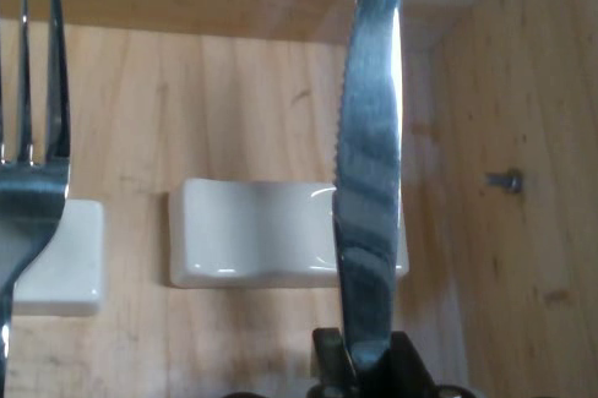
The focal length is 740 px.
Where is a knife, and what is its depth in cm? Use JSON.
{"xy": [370, 203], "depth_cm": 16.3}
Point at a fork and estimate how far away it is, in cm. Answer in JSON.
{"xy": [6, 191], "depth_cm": 20.8}
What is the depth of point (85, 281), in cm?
22.0
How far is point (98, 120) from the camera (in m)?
0.253
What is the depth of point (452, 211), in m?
0.268
